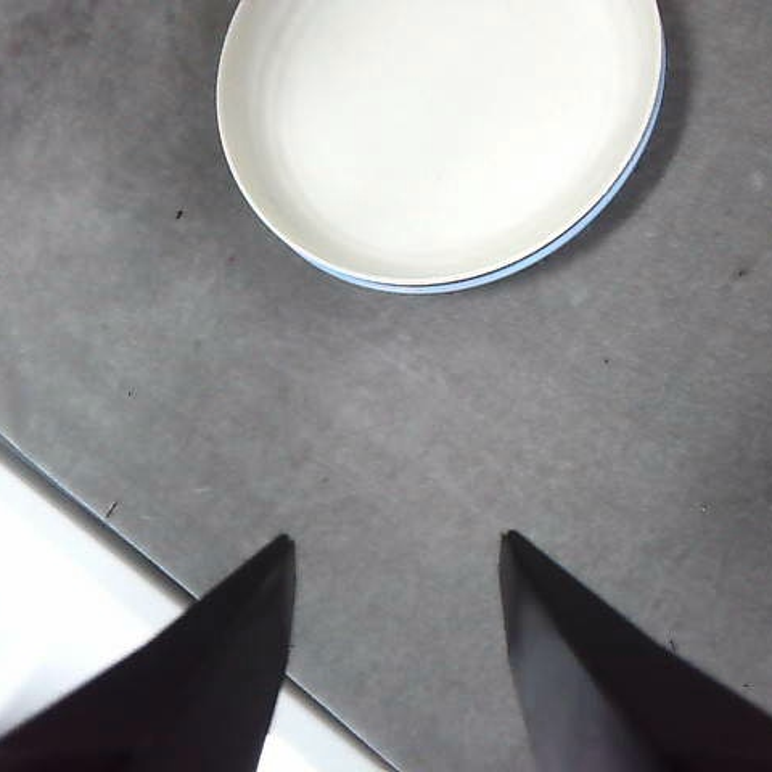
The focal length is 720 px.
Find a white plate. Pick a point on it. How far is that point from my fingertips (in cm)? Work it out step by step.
Where the fingertips would meet: pixel (399, 557), depth: about 12.3 cm
White plate: pixel (418, 143), depth: about 35.1 cm
Ahead = object depth - fingertip depth = 35.1 - 12.3 = 22.8 cm
Right of the fingertips: about 1.1 cm
Down from the fingertips: about -14.6 cm
Distance = sqrt(ahead^2 + right^2 + down^2) = sqrt(22.8^2 + 1.1^2 + (-14.6)^2) = 27.1 cm
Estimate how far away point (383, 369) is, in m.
0.341
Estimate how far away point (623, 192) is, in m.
0.326
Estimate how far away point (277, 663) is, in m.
0.110
